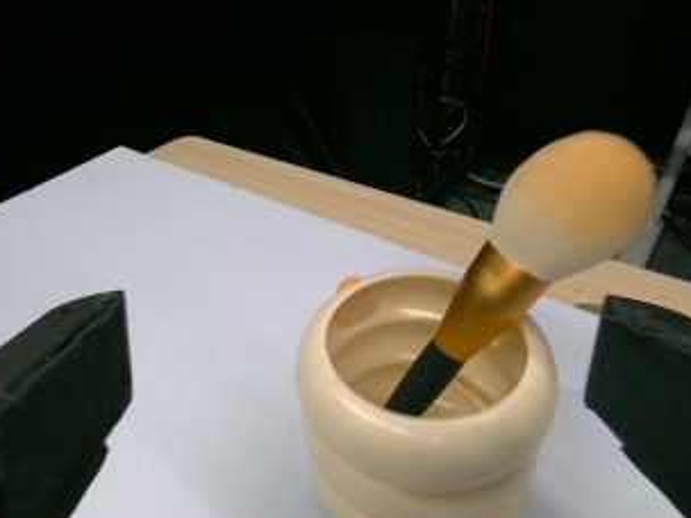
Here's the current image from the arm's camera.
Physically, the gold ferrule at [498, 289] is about 4.6 cm in length.
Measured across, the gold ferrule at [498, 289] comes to 2.3 cm.
